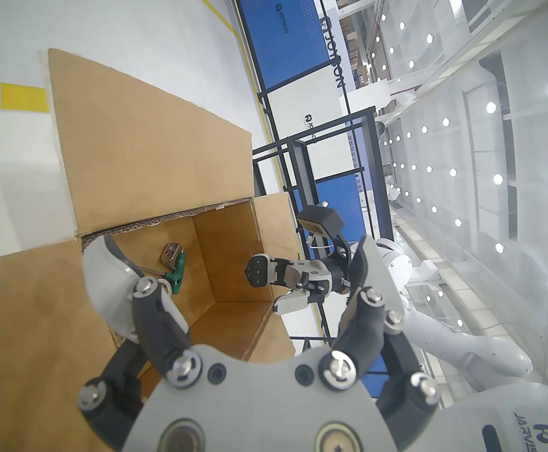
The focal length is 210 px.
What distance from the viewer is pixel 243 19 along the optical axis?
262.3 centimetres

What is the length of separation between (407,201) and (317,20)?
16.311 ft

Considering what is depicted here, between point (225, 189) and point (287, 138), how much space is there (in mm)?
740

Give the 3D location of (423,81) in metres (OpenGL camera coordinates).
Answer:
(3.411, 3.114, -4.019)

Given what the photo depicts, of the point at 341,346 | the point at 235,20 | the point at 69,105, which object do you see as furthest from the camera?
the point at 235,20

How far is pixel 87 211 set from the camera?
0.13 meters

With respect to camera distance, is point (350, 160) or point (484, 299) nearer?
point (350, 160)

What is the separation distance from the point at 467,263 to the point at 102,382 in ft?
21.58

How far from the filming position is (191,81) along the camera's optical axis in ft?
5.14

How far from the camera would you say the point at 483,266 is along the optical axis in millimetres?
4113

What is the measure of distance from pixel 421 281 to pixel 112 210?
6461 millimetres

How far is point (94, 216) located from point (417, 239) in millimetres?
6757

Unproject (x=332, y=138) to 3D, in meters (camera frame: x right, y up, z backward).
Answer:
(0.967, 1.236, -2.757)

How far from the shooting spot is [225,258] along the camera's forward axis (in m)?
0.44

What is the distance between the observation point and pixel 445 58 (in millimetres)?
3649

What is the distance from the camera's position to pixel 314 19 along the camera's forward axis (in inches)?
92.20

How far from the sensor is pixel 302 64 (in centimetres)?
257.3

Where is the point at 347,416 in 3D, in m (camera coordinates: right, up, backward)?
(0.023, -0.050, -0.052)

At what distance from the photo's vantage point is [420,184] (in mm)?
5324

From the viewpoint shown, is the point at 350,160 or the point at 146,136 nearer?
the point at 146,136

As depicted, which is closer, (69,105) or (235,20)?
(69,105)

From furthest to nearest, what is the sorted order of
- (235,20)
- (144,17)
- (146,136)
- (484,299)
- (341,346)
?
(484,299)
(235,20)
(144,17)
(146,136)
(341,346)

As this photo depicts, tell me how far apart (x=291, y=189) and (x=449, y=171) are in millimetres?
4216
